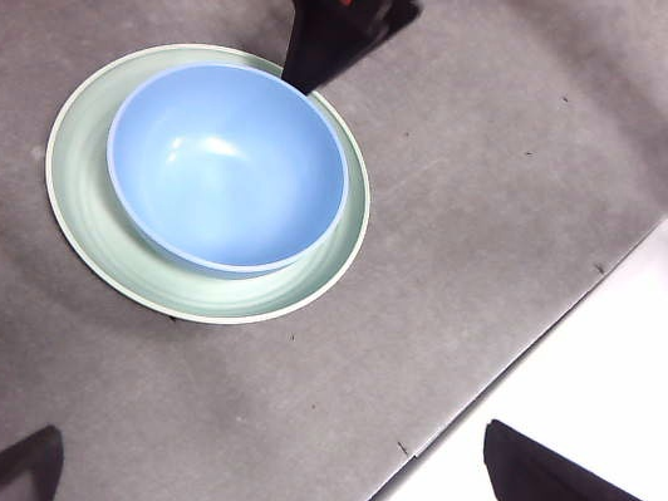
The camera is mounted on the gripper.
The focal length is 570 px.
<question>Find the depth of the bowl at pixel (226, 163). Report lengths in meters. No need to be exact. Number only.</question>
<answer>0.38</answer>
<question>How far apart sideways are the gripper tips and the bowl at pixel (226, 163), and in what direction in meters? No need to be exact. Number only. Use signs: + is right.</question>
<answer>-0.03</answer>
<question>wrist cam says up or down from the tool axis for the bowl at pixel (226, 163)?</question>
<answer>up</answer>
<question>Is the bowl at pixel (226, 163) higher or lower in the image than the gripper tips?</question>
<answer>higher</answer>
